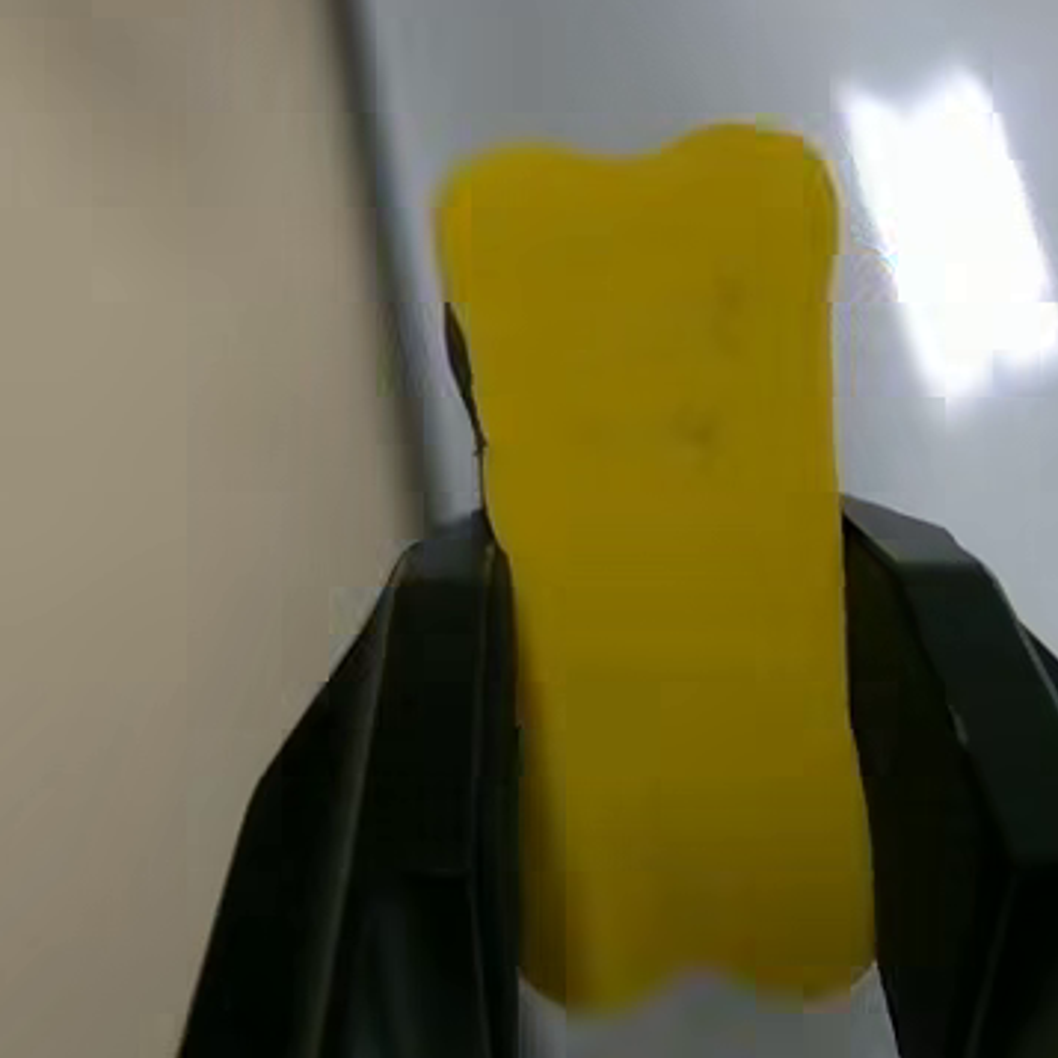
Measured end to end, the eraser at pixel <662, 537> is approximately 0.06 m.
